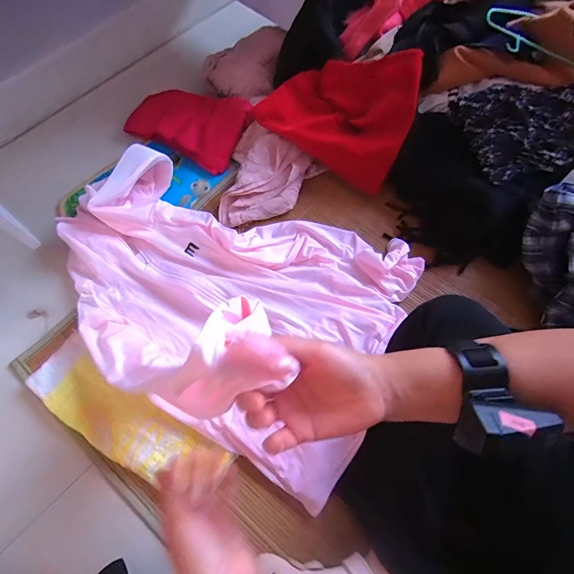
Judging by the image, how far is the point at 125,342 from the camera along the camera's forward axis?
21.18 inches

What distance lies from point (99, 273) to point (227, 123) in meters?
0.372

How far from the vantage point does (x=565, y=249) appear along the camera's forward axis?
54.7 centimetres

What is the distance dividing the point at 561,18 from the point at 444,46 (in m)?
0.163

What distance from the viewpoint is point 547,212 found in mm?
534

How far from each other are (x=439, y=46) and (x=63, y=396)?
84.3cm

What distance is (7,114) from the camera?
1169mm

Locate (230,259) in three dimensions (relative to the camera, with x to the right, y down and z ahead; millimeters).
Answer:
(-96, -47, 611)

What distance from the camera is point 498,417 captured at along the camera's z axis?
9.59 inches

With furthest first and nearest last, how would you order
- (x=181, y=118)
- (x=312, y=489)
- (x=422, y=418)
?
1. (x=181, y=118)
2. (x=312, y=489)
3. (x=422, y=418)

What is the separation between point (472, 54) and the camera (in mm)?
606

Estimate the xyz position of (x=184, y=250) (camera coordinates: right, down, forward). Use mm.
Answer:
(-183, -65, 633)

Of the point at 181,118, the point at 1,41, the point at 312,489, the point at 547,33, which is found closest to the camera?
the point at 312,489

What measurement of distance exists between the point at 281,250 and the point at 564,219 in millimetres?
436

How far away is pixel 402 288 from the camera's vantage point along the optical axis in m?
0.598

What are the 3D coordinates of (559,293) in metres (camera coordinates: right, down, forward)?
(0.428, 0.010, 0.558)

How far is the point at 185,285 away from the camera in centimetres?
58.2

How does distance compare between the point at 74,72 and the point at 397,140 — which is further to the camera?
the point at 74,72

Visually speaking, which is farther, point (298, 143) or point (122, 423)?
point (298, 143)

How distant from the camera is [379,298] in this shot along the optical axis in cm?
59.0

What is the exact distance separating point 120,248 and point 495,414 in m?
0.601

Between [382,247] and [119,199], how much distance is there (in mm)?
490

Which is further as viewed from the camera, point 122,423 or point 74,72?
point 74,72
